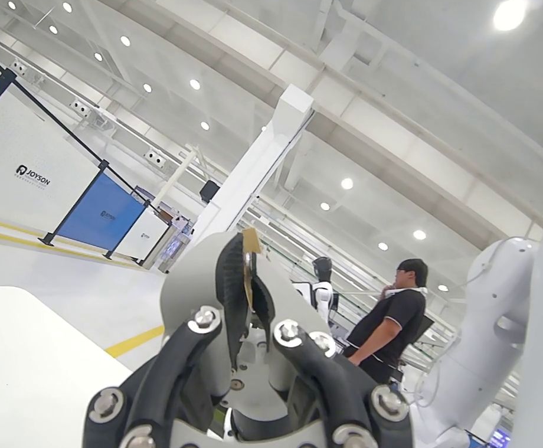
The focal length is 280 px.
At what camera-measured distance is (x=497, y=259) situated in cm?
40.9

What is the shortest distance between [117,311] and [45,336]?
251.1cm

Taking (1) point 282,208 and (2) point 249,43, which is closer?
(2) point 249,43

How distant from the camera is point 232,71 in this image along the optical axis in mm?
4382

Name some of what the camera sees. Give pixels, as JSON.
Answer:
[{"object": "key", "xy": [249, 242]}]

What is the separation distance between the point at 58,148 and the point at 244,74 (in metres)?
2.832

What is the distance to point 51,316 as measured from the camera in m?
0.547

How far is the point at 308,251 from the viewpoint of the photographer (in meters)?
6.221

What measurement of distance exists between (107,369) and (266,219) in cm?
581.2

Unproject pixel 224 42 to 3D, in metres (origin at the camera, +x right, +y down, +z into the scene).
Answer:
(-0.599, -2.311, 3.796)

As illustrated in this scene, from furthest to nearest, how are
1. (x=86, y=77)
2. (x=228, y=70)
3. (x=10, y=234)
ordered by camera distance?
(x=86, y=77), (x=228, y=70), (x=10, y=234)

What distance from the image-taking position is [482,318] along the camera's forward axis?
394 millimetres

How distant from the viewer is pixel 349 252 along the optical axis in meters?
6.284

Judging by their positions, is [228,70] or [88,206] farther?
[228,70]

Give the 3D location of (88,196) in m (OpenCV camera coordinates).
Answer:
(-2.162, -0.330, 3.253)

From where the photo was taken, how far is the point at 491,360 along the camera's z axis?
0.375 metres

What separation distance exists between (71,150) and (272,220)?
414.9cm

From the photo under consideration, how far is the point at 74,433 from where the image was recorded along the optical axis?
320 millimetres
